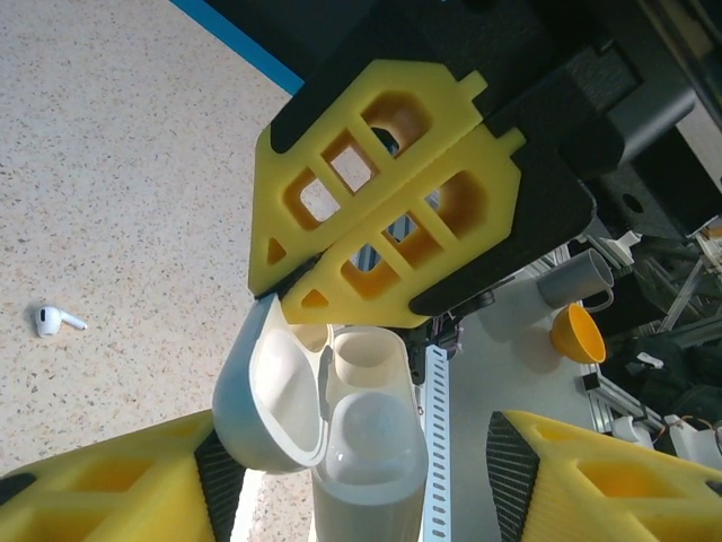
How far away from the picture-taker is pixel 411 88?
0.238 feet

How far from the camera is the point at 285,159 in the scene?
0.275 ft

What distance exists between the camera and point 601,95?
6.6 cm

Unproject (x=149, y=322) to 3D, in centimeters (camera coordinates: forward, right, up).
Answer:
(35.0, -16.9, -4.2)

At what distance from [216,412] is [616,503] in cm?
5.7

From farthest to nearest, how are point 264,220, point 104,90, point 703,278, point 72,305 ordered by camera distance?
point 703,278 → point 104,90 → point 72,305 → point 264,220

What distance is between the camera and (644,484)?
6.4cm

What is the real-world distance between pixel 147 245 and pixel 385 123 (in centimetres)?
35.1

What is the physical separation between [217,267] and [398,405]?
1.189 ft

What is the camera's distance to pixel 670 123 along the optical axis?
69mm

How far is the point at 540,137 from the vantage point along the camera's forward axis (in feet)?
0.231

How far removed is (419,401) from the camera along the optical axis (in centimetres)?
50.2

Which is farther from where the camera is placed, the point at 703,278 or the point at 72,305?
the point at 703,278

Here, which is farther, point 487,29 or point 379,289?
point 379,289

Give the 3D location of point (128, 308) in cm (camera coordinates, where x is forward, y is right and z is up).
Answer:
(34.5, -18.4, -3.0)

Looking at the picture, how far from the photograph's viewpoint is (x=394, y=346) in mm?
101

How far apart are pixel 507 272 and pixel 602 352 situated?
0.820 m

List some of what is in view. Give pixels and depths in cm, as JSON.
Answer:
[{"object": "speckled table", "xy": [135, 169], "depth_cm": 40.6}]
